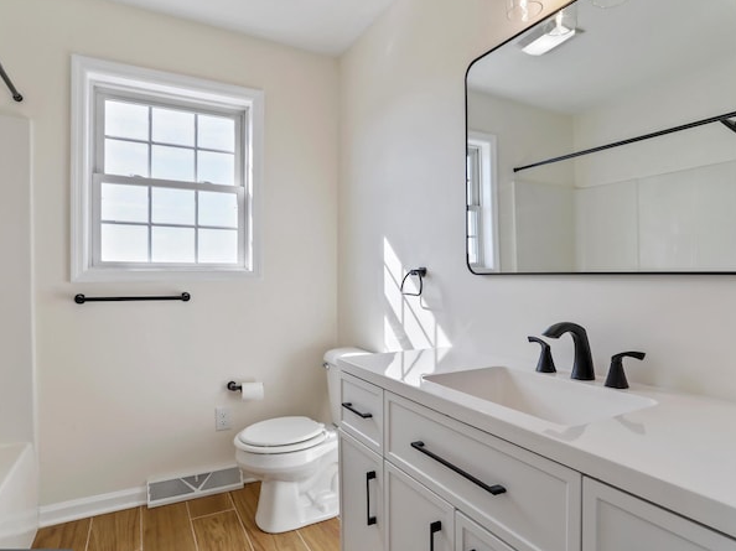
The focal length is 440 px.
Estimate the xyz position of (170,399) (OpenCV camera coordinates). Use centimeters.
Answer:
(-106, 67, 239)

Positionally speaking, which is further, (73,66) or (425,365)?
(73,66)

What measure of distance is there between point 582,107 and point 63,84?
2.32 meters

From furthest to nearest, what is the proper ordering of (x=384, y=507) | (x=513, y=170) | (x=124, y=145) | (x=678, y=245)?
(x=124, y=145)
(x=513, y=170)
(x=384, y=507)
(x=678, y=245)

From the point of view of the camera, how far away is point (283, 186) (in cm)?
268

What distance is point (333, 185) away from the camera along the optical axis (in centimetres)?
284

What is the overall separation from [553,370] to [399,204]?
1149 millimetres

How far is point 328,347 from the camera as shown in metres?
2.82

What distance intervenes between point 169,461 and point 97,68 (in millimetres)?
2053

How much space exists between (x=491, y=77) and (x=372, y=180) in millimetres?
931

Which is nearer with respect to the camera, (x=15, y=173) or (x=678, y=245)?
(x=678, y=245)

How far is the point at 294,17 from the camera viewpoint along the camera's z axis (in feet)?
7.91

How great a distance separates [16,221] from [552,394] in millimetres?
2337

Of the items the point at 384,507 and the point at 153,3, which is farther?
the point at 153,3

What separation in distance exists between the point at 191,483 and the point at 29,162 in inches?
70.0

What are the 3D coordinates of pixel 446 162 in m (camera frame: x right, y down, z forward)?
(0.33, -0.47, 1.86)

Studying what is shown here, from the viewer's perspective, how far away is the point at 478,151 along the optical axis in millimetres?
1693

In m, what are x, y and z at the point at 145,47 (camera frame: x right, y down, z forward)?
(-1.16, -1.19, 2.36)

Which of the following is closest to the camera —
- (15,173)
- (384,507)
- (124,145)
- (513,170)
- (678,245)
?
(678,245)

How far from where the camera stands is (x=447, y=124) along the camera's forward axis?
1853 millimetres

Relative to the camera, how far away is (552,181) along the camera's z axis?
145 cm

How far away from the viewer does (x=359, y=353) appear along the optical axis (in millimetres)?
2417

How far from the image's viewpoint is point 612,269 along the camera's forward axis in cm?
124
